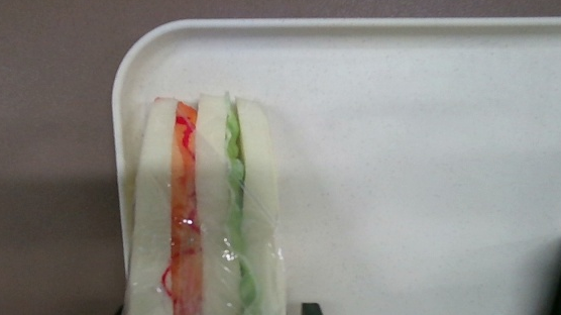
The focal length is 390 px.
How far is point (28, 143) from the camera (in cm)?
17.5
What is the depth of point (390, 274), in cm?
18.6
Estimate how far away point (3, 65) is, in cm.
17.0
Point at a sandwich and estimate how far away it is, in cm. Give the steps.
Position in the image: (206, 302)
Opposite edges: (129, 263), (281, 261)
Size in the image = sqrt((281 - 129)^2 + (263 - 261)^2) = 152 px
Actual size ≈ 5.0 cm
Distance = focal length * actual size / size in the image = 390 * 5.0 / 152 = 12.8 cm
